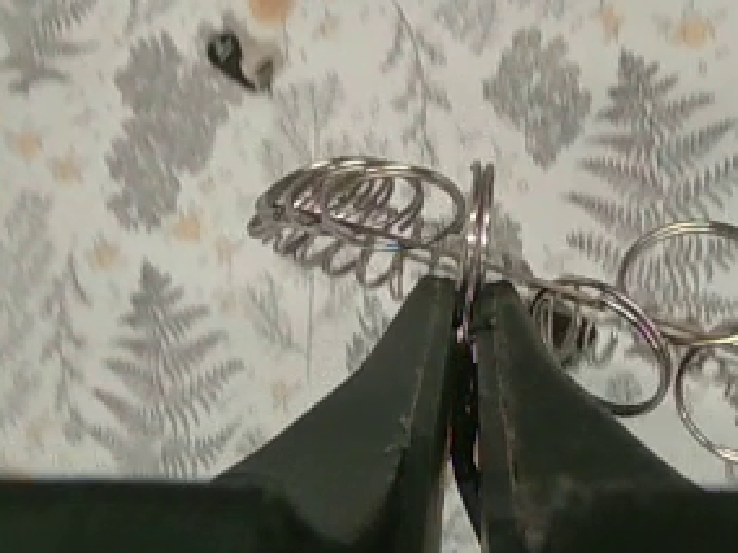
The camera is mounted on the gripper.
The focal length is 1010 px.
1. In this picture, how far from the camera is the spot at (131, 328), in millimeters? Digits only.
608
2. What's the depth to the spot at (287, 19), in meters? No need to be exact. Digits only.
0.58
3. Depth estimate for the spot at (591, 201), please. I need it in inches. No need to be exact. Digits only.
20
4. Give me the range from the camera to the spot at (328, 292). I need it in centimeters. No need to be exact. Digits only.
56
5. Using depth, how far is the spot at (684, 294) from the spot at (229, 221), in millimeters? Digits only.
257
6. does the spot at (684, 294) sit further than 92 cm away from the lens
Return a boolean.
False
